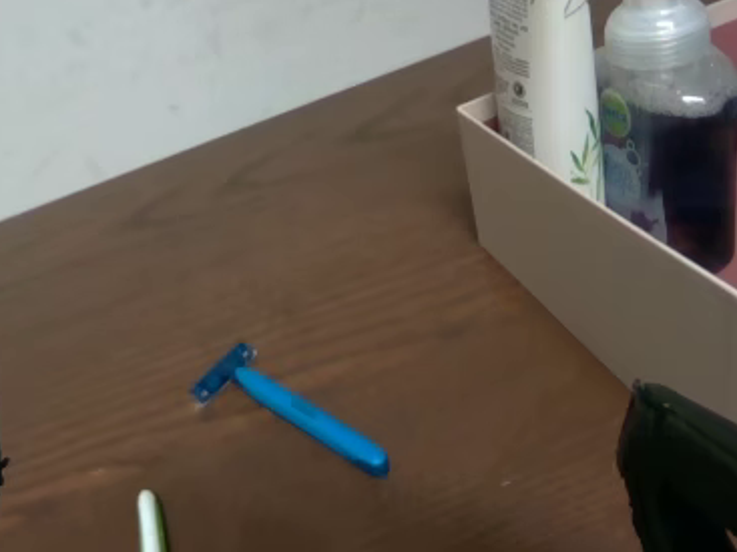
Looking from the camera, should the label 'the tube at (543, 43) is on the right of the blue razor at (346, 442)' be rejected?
No.

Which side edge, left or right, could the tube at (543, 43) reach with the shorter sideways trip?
Right.

